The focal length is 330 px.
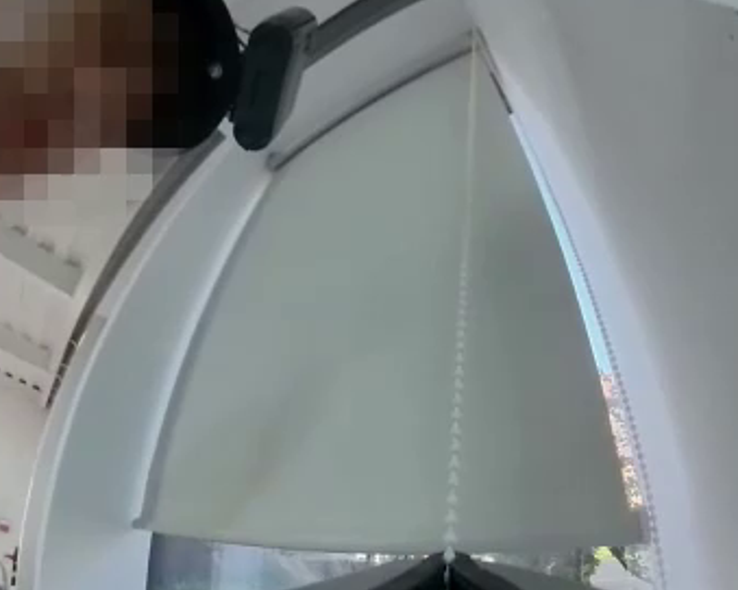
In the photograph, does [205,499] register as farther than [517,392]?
Yes

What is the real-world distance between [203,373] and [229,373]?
11.3cm

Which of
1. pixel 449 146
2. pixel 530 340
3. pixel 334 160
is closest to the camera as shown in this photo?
pixel 530 340

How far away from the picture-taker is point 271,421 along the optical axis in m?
0.379

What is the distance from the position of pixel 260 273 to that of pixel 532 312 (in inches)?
21.60

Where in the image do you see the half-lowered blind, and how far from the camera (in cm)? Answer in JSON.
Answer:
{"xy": [303, 355], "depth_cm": 41.1}

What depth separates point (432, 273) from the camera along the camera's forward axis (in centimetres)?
35.4

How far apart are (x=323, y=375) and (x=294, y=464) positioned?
0.101 metres

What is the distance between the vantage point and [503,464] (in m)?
0.184

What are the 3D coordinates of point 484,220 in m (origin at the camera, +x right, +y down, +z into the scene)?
(0.123, -0.087, 0.359)

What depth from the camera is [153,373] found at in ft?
2.166

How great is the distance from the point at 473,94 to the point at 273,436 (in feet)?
2.271

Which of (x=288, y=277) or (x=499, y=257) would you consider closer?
(x=499, y=257)

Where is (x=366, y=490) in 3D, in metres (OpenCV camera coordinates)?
(-0.008, 0.159, 0.242)

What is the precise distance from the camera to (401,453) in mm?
244

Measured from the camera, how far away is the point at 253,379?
0.458m

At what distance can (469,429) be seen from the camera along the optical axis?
219mm

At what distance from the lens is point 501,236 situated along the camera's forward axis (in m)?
0.328

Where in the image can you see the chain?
(462,312)
